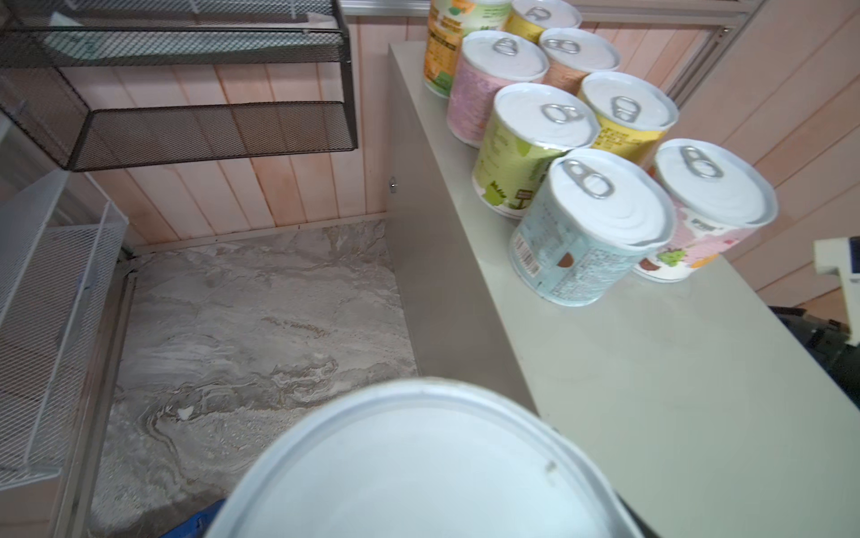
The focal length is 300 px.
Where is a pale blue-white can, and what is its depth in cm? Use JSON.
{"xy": [598, 219], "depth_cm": 16.7}
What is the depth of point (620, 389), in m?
0.18
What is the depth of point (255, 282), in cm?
57.5
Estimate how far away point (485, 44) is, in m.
0.26
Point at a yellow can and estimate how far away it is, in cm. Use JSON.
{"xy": [634, 109], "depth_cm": 23.5}
